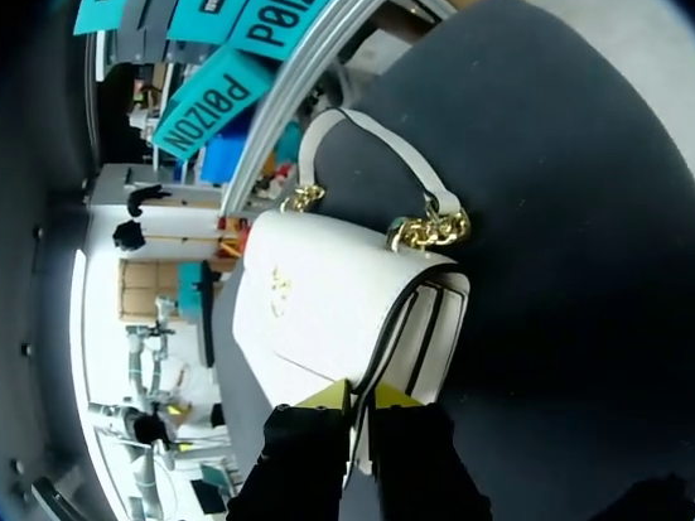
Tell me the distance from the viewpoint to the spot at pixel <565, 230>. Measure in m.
0.079 m
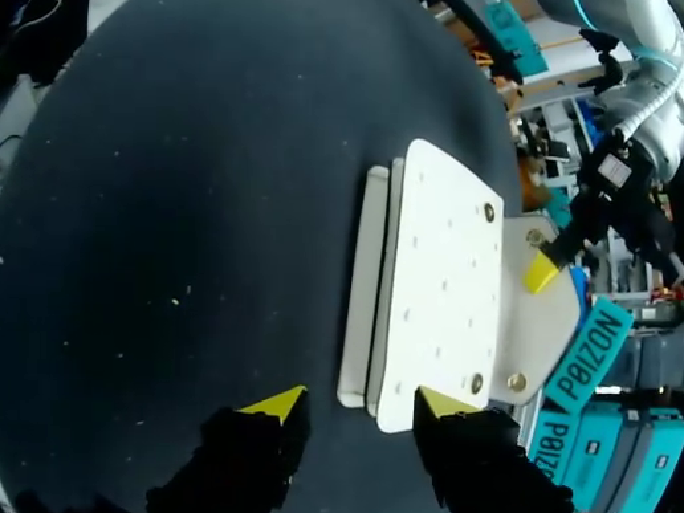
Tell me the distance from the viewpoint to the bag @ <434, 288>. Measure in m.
0.182 m
